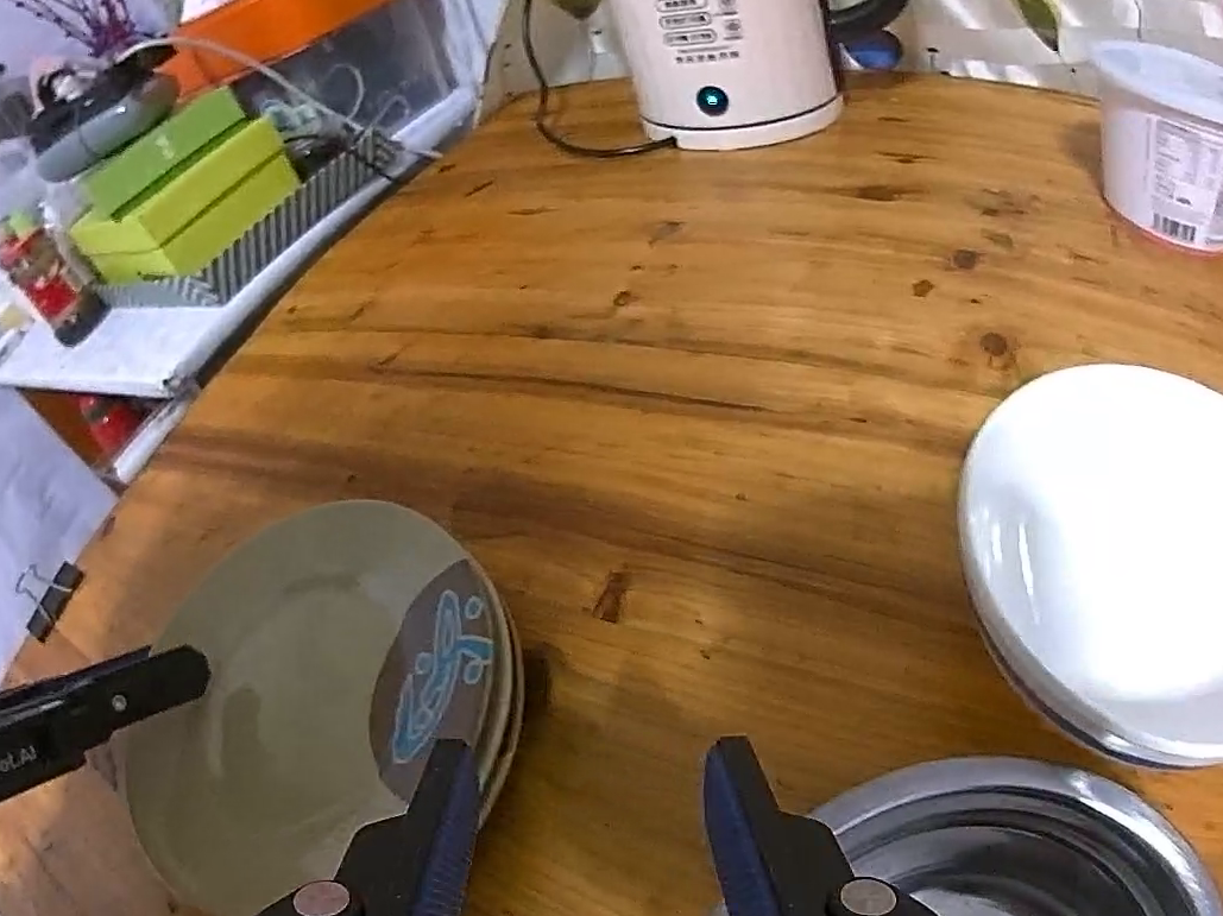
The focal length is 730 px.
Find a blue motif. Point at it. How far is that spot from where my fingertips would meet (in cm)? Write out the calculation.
Where the fingertips would meet: at (590, 770), depth ≈ 12.9 cm
Blue motif: at (464, 655), depth ≈ 20.7 cm
Ahead = object depth - fingertip depth = 20.7 - 12.9 = 7.8 cm
Right of the fingertips ≈ -3.6 cm
Down from the fingertips ≈ -1.2 cm
Straight-line distance = √(ahead² + right² + down²) = √(7.8² + (-3.6)² + (-1.2)²) = 8.7 cm
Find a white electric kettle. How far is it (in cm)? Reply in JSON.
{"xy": [748, 76], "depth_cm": 36.7}
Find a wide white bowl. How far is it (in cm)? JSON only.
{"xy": [1151, 548], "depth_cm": 15.5}
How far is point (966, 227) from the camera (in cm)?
30.5
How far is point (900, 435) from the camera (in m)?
0.245
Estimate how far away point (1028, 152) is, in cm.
33.7
